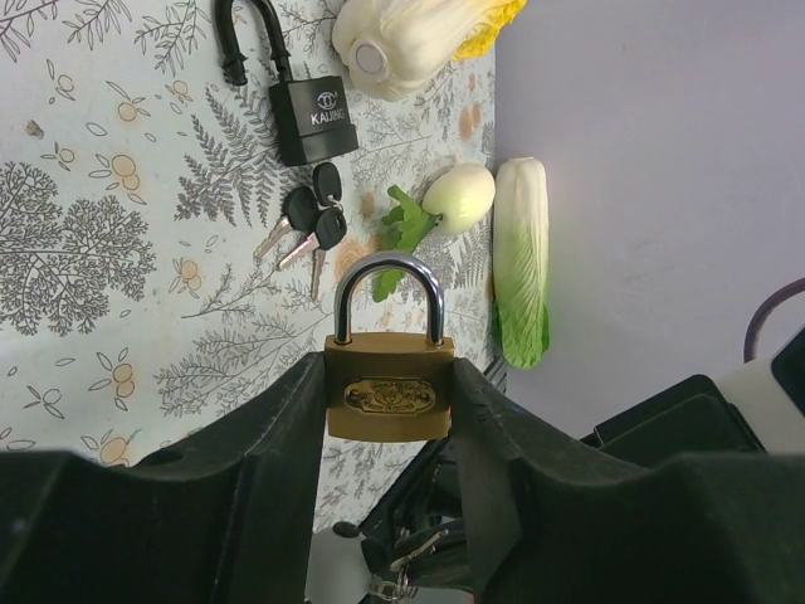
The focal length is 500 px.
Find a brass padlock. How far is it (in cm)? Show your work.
Location: (386, 378)
Endpoints: (389, 252), (389, 441)
Size in the image = 441 - 252 = 189 px
True size ≈ 5.2 cm
Distance from the camera = focal length * true size / size in the image = 500 * 5.2 / 189 = 13.8 cm
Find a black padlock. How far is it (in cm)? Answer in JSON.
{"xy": [311, 112], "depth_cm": 29.5}
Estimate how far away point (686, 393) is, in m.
0.185
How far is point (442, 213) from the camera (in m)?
0.465
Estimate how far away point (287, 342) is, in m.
0.335
